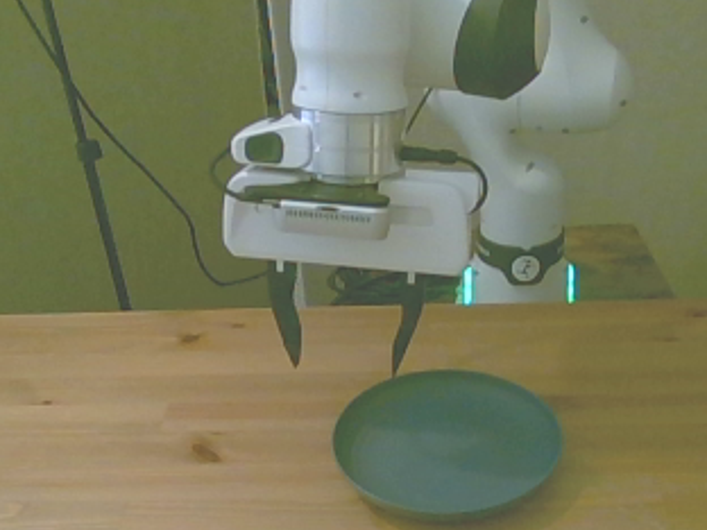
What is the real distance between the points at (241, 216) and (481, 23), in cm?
23.5
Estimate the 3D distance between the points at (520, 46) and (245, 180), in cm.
22.9
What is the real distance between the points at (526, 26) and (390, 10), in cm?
10.9
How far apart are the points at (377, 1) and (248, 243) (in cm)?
21.6
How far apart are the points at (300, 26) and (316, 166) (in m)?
0.097
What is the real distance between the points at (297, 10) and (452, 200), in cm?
17.4
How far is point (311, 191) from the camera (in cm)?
68.9
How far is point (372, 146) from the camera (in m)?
0.647
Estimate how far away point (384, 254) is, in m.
0.702
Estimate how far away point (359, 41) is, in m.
0.610
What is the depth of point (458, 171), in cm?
67.7
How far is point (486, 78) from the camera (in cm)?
67.1
